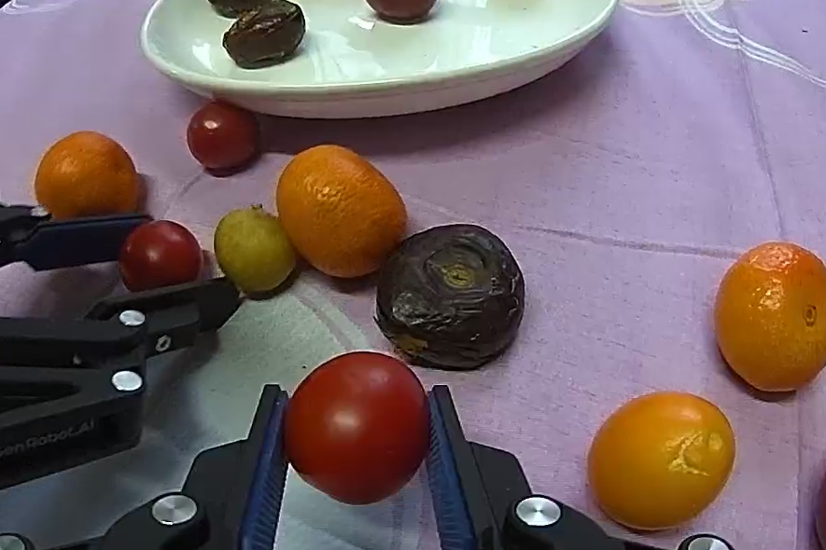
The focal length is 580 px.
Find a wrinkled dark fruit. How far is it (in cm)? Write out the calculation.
Location: (451, 295)
Opposite edges: (376, 296), (525, 296)
Size in the image = 525 - 376 = 149 px
True size ≈ 4.3 cm
Depth = focal length × true size / size in the image = 580 × 4.3 / 149 = 16.7 cm
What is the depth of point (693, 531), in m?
0.120
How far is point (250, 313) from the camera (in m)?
0.191
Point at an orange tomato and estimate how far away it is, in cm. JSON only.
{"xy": [661, 460], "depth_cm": 10.8}
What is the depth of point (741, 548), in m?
0.113
